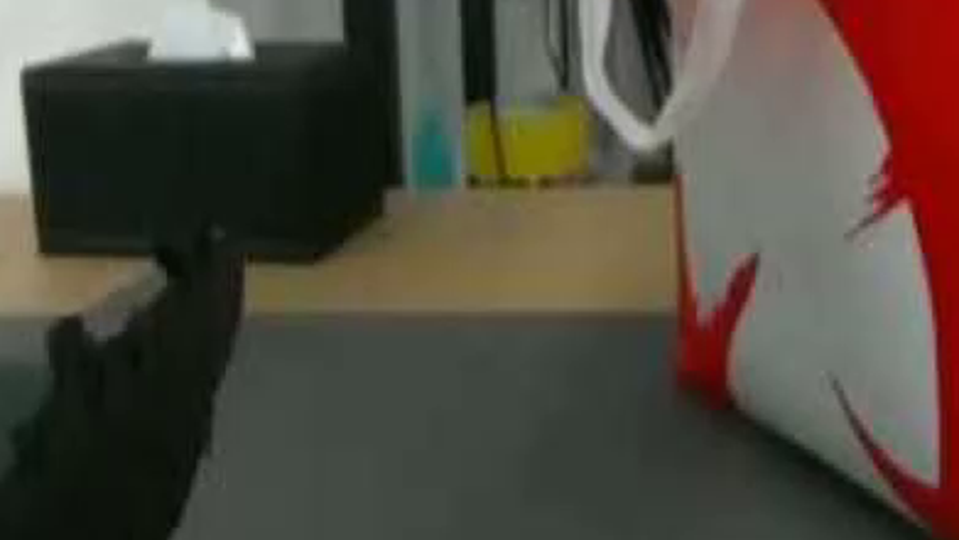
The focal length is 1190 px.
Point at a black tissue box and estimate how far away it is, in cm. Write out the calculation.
Pixel: (258, 146)
Edge pixels: (29, 149), (385, 154)
Apparent size = sqrt((385 - 29)**2 + (154 - 149)**2) = 356 px
Real size ~ 22.8 cm
Depth = focal length * real size / apparent size = 1190 * 22.8 / 356 = 76.2 cm
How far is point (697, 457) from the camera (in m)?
0.51
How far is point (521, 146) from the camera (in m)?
1.12
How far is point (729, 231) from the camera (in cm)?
46.8
